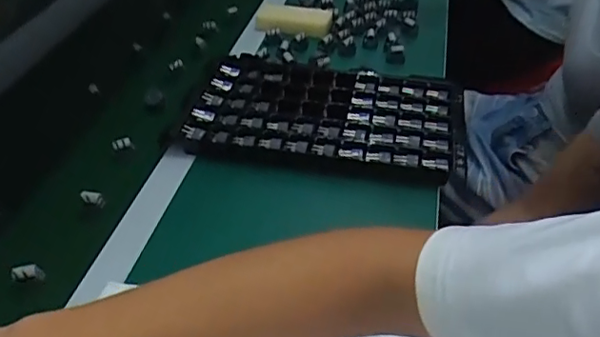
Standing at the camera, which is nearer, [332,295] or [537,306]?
[537,306]

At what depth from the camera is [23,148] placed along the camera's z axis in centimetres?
67.6

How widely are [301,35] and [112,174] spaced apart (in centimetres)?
39.3

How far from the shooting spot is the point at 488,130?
0.895 meters

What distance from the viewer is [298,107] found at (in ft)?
2.379

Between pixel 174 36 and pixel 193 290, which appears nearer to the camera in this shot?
pixel 193 290

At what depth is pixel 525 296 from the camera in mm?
277

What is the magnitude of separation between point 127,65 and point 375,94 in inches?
15.14

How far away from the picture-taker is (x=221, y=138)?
67.7 cm

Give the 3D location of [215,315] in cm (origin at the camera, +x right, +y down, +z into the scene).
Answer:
(-5.5, 9.6, 35.8)

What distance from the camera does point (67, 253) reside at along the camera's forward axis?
0.587 m

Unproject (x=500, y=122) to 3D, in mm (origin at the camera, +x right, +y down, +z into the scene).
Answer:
(325, -75, 897)

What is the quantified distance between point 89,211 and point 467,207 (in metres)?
0.526

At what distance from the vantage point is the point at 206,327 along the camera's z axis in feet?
1.178

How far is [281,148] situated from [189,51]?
34.7 centimetres

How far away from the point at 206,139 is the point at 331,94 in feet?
0.606

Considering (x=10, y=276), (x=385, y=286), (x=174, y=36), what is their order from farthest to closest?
(x=174, y=36), (x=10, y=276), (x=385, y=286)

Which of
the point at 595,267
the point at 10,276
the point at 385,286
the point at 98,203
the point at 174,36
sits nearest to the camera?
the point at 595,267

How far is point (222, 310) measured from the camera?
0.357m

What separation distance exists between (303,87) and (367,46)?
194mm

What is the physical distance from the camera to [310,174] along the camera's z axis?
26.19 inches

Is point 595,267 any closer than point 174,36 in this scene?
Yes

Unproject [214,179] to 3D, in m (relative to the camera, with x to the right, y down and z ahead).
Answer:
(-0.107, 0.014, 0.697)
